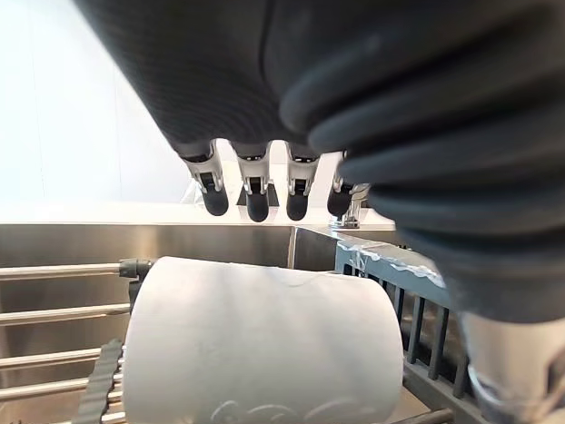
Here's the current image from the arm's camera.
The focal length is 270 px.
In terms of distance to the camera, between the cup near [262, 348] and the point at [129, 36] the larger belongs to the cup near [262, 348].
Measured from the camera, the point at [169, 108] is 0.077 metres away.
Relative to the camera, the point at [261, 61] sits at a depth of 0.063 metres.
